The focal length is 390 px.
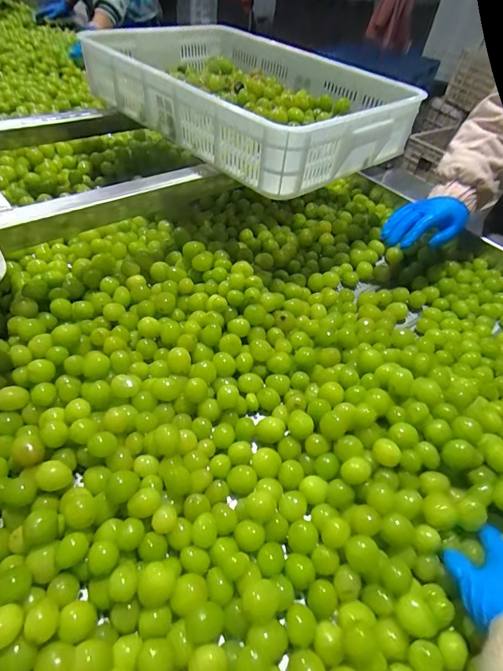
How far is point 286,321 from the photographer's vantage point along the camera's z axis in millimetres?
604

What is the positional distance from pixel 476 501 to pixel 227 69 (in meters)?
1.073

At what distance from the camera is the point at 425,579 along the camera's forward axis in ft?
1.296

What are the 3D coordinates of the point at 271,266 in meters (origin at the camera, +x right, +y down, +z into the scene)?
(0.037, -0.129, 0.726)

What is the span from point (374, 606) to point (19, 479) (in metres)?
0.375

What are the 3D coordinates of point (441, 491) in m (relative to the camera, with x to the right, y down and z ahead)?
(0.212, 0.174, 0.433)

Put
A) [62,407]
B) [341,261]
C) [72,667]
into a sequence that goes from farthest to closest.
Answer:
[341,261], [62,407], [72,667]

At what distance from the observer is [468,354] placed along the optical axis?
620mm

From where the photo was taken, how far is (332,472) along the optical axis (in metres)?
0.449

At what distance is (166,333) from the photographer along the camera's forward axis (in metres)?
0.570

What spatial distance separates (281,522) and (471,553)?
0.629 feet

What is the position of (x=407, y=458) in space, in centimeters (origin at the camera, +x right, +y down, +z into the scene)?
(17.7, 14.0, 44.1)

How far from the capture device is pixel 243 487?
444 mm

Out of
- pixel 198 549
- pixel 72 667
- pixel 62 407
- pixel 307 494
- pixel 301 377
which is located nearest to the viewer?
pixel 72 667

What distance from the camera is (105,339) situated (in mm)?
549

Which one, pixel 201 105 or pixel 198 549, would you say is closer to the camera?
pixel 198 549

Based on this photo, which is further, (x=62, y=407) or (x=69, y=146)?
(x=69, y=146)

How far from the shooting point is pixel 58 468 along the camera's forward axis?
416 mm

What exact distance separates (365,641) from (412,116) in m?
0.804

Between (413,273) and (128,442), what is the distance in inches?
24.28

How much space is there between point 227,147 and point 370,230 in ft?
1.233

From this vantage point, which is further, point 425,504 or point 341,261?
point 341,261

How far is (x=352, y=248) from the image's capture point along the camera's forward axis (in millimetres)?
818
